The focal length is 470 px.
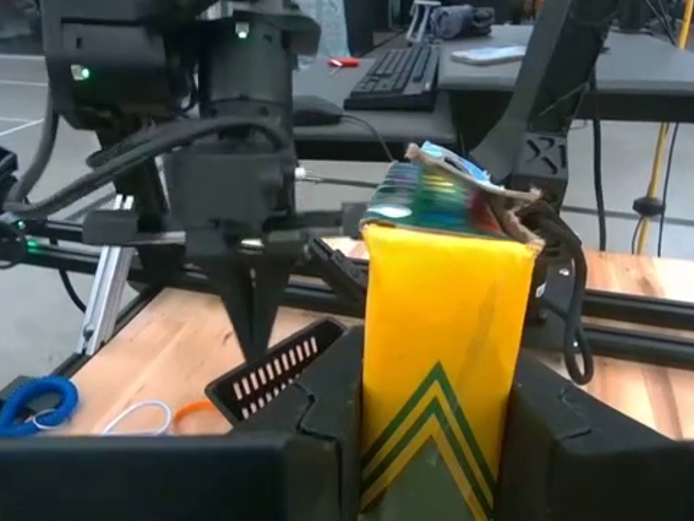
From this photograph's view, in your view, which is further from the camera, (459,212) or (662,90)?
(662,90)

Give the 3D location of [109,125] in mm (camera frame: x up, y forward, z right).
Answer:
(80, 288, -141)

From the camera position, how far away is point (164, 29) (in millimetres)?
257

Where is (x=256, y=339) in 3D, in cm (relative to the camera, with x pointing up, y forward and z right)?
(-4.9, 29.6, -5.6)

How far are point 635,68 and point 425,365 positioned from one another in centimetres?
82.5

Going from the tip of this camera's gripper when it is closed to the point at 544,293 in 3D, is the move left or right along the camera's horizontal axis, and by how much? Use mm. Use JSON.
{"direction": "right", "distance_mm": 161}

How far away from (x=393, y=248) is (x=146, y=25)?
9.73 inches

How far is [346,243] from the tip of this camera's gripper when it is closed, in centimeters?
46.9

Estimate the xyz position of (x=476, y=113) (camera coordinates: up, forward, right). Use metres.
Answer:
(0.221, 0.694, 0.196)

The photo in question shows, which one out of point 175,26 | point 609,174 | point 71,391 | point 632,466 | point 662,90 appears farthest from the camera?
point 609,174

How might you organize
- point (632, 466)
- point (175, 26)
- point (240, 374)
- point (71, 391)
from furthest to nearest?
point (71, 391)
point (240, 374)
point (175, 26)
point (632, 466)

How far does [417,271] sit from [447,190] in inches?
1.07

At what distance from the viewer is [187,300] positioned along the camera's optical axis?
1.644 ft

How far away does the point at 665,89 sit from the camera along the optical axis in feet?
2.045

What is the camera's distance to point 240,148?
245 millimetres

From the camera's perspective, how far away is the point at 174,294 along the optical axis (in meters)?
0.510

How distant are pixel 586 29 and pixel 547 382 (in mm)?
316

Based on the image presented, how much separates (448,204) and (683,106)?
2.480ft

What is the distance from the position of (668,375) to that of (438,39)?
0.859 metres

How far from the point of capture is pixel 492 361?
0.224 feet

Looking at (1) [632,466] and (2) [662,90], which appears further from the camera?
(2) [662,90]

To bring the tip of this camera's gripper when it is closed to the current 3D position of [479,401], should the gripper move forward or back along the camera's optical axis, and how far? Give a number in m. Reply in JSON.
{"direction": "back", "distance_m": 0.038}

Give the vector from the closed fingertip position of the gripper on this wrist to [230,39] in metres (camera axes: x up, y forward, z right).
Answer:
(0.142, 0.157, -0.082)

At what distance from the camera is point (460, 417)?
70 millimetres

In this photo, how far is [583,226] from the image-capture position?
2.146m

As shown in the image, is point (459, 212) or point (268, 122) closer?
point (459, 212)

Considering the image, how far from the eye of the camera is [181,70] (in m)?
0.269
